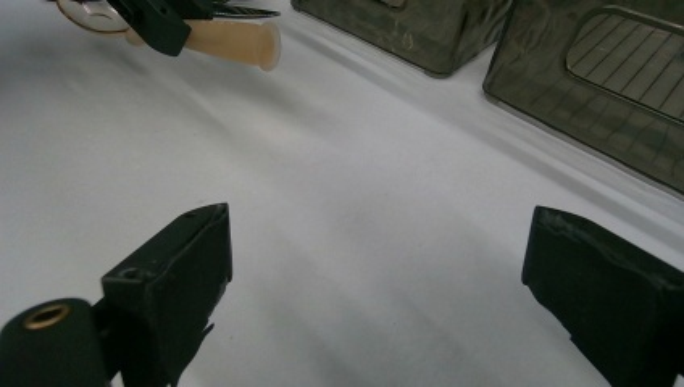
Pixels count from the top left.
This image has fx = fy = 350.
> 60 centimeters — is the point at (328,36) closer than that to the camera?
yes
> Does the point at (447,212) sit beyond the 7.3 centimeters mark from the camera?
yes
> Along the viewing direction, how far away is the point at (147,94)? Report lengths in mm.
The camera is 215 millimeters from the point at (147,94).
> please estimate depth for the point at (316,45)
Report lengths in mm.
243 millimeters.
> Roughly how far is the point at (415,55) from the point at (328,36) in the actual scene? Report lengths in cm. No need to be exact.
They're about 7 centimeters apart.
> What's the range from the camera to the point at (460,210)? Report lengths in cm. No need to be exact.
Roughly 16 centimeters from the viewpoint.
